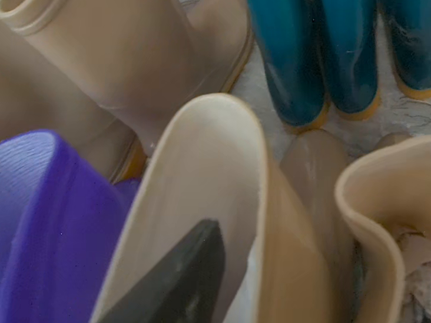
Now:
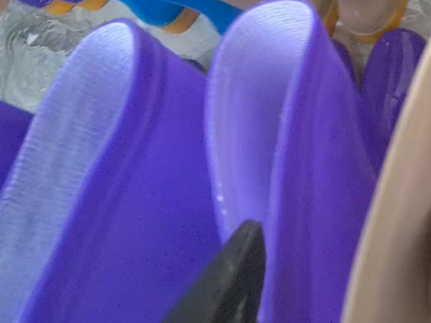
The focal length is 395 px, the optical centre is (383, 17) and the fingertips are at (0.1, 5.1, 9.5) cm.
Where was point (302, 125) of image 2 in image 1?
[40, 252]
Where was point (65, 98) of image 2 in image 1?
out of view
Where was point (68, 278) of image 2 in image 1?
out of view
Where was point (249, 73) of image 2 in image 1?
out of view
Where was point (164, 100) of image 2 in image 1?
out of view
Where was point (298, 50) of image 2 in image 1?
[37, 180]
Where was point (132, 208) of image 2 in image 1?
out of view
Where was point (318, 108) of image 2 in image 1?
[64, 234]
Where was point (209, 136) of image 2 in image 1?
out of view
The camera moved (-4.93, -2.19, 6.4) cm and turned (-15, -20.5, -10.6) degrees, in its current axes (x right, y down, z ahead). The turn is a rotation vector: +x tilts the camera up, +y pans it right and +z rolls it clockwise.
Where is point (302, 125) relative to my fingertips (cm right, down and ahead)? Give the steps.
In image 1: (40, 252)
Lens distortion: small, but non-square pixels can throw off triangulation
Depth by eye ≈ 14.6 cm
Right of the camera ≈ -3.0 cm
Down from the camera ≈ 3.7 cm
Offset = (right, down, depth) - fingertips = (-3.0, 3.7, 14.6) - (0.1, 5.1, 9.5) = (-3.1, -1.4, 5.1) cm
If I closed now, would that point be between the fingertips? no
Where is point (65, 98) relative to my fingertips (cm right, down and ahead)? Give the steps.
In image 1: out of view, so can't triangulate
Depth by eye ≈ 17.7 cm
Right of the camera ≈ -14.2 cm
Down from the camera ≈ 3.4 cm
Offset = (right, down, depth) - fingertips = (-14.2, 3.4, 17.7) - (0.1, 5.1, 9.5) = (-14.3, -1.7, 8.2) cm
If I closed now, would that point be between the fingertips? no
